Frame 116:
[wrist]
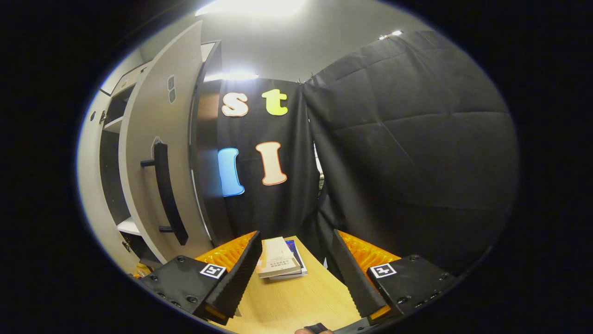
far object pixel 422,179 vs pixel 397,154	pixel 397,154
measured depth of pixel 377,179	59.8 centimetres
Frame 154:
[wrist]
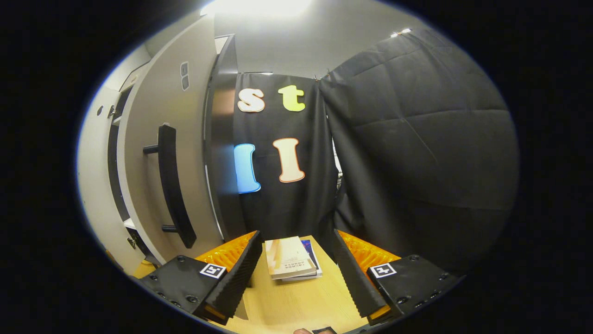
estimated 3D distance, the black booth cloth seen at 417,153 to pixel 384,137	18.2 centimetres
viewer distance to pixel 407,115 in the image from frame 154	43.8 centimetres
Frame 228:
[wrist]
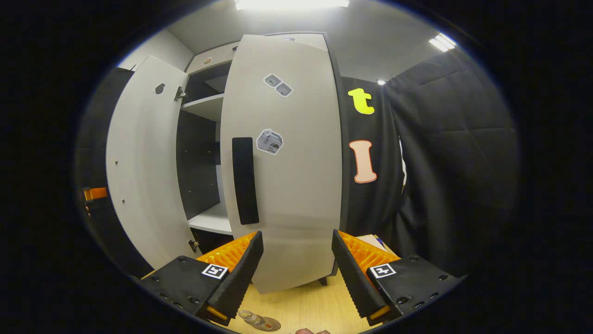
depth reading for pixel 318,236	34.0 centimetres
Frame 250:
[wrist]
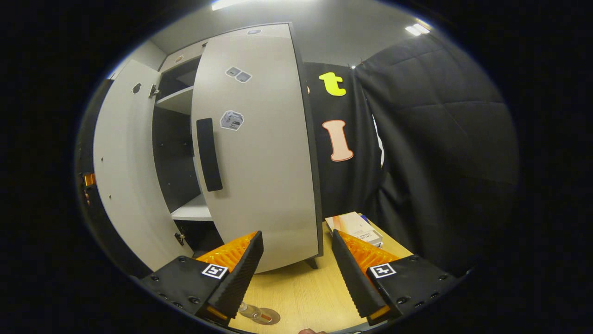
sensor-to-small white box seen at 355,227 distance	58.2 centimetres
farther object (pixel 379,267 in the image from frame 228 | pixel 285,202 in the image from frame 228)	pixel 285,202 in the image from frame 228
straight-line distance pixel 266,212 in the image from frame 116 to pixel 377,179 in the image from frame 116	71.3 centimetres
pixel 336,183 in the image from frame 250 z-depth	96.6 centimetres
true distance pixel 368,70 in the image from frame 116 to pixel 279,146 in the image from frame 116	78.8 centimetres
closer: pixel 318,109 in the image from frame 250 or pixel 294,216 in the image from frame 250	pixel 294,216 in the image from frame 250
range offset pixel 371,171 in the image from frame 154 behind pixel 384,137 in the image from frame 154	12.3 centimetres
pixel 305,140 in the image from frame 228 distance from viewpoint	31.0 centimetres
